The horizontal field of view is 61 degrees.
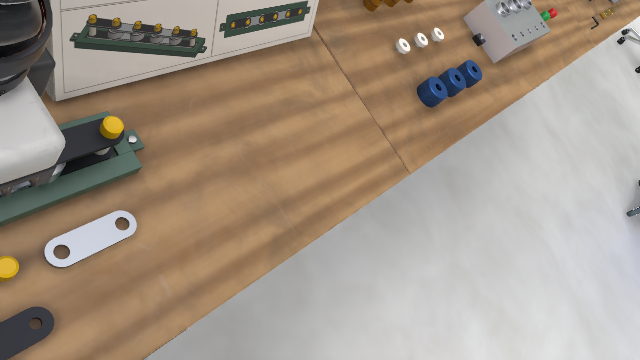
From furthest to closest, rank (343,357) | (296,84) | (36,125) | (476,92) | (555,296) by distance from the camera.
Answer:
1. (555,296)
2. (343,357)
3. (476,92)
4. (296,84)
5. (36,125)

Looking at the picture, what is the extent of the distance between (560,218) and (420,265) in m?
1.257

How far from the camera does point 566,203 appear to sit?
10.176ft

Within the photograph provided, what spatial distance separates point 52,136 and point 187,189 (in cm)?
33.8

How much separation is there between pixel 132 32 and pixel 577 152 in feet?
11.340

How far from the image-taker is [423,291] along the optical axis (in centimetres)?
207.9

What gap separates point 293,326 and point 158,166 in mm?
1167

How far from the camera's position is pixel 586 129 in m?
3.764

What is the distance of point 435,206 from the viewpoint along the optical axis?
7.733ft

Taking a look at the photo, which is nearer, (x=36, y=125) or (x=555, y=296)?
(x=36, y=125)

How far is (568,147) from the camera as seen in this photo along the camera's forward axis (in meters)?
3.454

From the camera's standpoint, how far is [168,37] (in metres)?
0.628

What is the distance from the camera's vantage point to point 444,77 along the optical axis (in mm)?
1024

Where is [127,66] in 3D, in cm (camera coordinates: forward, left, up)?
(60.3, 21.2, 12.5)

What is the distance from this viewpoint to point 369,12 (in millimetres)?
1004

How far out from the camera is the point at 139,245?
54.6 cm

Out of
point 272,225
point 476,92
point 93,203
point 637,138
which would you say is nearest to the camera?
point 93,203

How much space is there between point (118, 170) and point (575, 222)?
301.0 cm

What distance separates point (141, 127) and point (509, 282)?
2.168 metres

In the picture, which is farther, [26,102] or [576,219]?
[576,219]

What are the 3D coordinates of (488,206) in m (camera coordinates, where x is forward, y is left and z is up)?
(2.606, -0.803, -0.126)

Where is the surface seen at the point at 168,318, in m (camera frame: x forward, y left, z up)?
(0.532, 0.147, -0.135)
